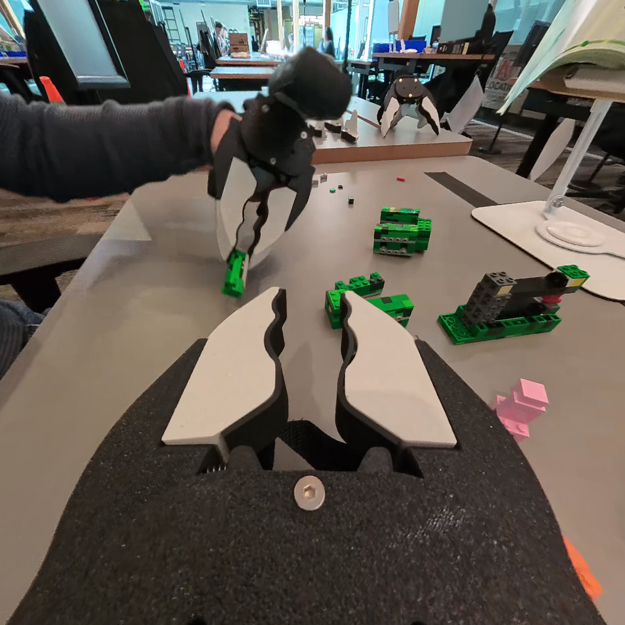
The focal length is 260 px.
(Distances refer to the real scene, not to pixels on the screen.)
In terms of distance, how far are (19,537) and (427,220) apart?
0.42m

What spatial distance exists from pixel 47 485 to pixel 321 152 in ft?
2.11

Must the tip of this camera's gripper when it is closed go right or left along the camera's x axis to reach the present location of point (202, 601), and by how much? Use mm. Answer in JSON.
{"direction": "left", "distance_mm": 16}

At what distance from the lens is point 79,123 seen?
0.886ft

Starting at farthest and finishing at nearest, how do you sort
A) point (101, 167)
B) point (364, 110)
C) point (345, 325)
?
point (364, 110) > point (101, 167) > point (345, 325)

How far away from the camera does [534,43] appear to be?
8.194 ft

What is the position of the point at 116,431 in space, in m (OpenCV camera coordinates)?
(-0.047, 0.029, 0.063)

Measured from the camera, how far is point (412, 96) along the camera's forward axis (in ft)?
2.09

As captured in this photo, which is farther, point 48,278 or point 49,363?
point 48,278

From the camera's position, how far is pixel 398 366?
8.3 cm

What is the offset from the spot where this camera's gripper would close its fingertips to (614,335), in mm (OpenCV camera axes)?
(275, 31, 96)

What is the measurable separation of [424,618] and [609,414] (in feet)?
0.81

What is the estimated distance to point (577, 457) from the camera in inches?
6.56

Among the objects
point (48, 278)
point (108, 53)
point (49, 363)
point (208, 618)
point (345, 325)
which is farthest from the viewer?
point (108, 53)

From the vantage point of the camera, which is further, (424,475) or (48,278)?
(48,278)

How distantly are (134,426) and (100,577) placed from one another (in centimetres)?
3.0

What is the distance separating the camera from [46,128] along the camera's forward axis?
0.27 metres

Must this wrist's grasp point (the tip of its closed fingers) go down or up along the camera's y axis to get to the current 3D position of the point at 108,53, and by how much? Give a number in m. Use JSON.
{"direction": "up", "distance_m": 0.599}

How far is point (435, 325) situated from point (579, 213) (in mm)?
378

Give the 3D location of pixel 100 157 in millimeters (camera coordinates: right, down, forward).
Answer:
(-230, -168, 285)

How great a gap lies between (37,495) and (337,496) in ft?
0.67

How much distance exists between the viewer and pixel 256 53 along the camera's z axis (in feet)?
14.07

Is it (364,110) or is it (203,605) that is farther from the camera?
(364,110)

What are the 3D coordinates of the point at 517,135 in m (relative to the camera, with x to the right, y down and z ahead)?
(2.916, -2.517, 3.738)

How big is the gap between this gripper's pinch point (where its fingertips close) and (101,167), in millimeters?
316

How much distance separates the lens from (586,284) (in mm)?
285

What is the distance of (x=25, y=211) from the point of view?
6.319ft
